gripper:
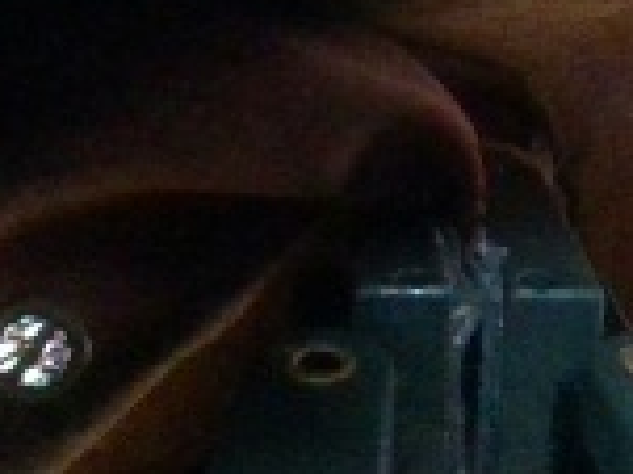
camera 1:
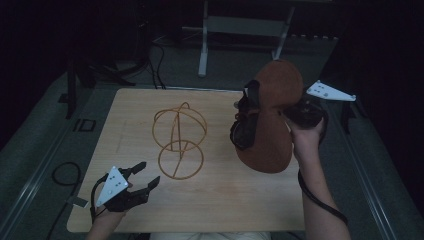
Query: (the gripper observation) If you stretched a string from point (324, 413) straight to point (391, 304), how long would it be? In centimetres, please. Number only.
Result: 1.7
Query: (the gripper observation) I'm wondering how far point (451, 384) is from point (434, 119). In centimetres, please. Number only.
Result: 2.7
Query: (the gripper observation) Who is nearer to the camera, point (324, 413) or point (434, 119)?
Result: point (324, 413)
